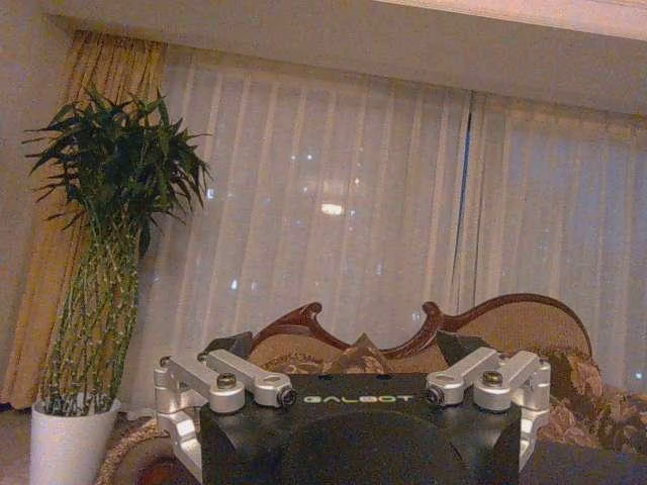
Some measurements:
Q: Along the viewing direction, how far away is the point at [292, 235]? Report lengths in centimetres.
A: 258.1 centimetres.
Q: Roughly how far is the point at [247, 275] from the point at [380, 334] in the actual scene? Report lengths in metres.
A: 0.934 metres.
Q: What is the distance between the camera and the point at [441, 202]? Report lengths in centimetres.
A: 263.2 centimetres.
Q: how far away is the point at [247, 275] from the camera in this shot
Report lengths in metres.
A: 2.556 metres.
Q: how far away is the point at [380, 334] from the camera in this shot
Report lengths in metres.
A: 2.546 metres.
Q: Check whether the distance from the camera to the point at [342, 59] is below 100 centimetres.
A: No.
